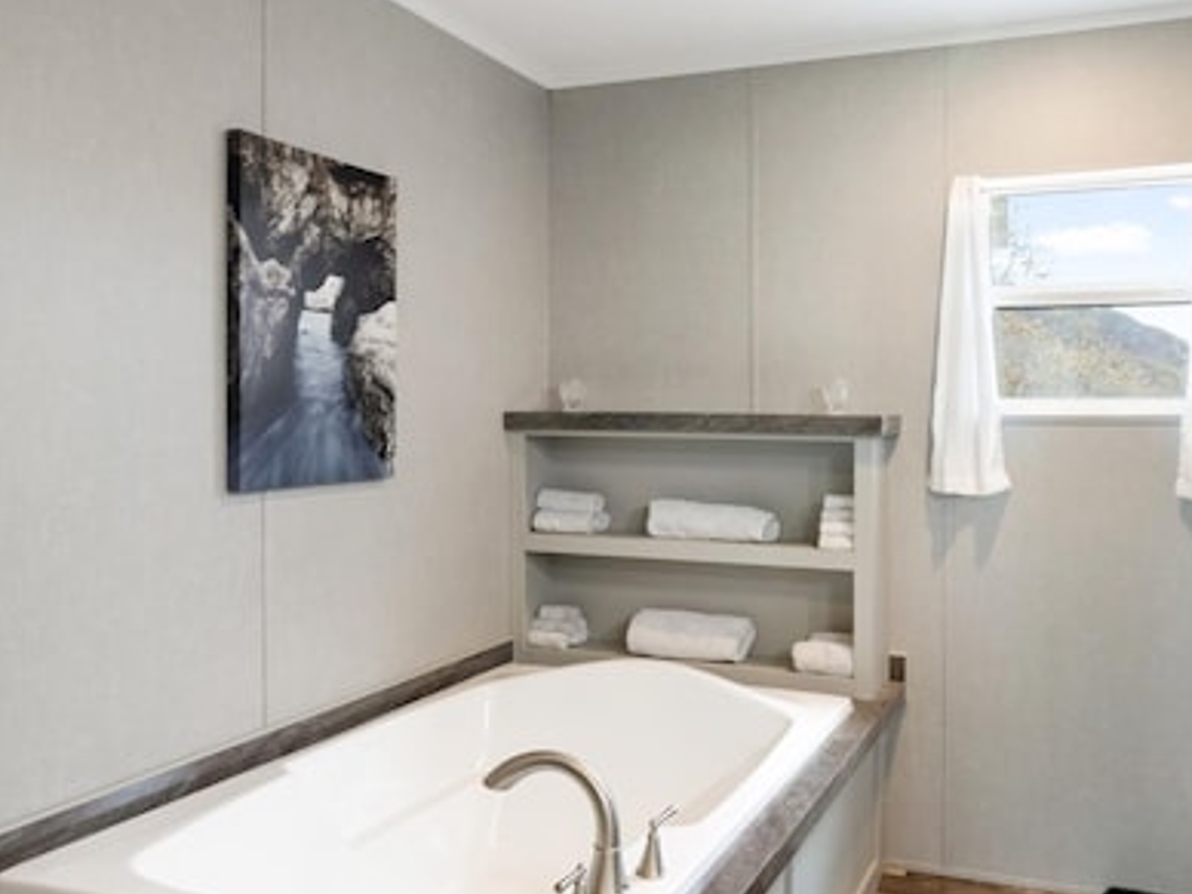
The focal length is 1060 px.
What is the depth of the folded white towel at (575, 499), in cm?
354.3
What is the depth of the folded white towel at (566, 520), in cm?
352.9
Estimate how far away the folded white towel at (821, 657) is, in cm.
320.8
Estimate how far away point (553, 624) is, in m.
3.531
